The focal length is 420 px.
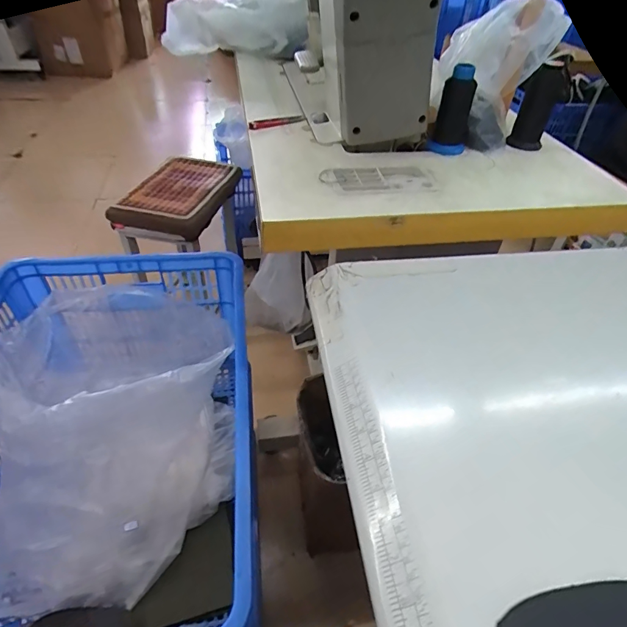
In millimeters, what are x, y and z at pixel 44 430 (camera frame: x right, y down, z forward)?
(-365, 158, 565)

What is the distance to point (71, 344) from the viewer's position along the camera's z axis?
82.9 cm

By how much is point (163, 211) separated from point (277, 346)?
0.535 m

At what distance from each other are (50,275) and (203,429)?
15.15 inches

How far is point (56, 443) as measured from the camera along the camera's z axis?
56.6 cm

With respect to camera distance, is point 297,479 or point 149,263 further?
point 297,479

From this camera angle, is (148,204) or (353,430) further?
(148,204)

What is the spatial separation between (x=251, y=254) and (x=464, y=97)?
1.075 meters

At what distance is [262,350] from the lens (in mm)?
1339

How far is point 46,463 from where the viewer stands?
22.50 inches

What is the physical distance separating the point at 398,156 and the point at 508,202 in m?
0.195

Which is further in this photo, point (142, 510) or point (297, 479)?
point (297, 479)

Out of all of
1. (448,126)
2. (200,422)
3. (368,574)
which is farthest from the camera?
(200,422)

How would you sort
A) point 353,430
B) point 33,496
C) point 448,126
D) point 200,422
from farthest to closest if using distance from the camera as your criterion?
point 200,422 → point 448,126 → point 33,496 → point 353,430

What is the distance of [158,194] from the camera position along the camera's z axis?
1.135 m

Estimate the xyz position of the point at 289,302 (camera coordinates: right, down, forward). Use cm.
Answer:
(-5.6, -2.5, 96.4)

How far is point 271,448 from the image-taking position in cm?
102.4

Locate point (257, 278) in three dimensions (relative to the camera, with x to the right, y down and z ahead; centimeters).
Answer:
(-12.7, -8.0, 94.9)

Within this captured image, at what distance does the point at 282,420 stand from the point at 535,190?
71.9 cm

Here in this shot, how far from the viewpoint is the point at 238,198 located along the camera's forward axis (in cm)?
148.0

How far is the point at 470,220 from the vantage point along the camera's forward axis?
0.556 meters

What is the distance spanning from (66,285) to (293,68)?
0.743 meters

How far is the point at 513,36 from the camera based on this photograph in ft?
2.241
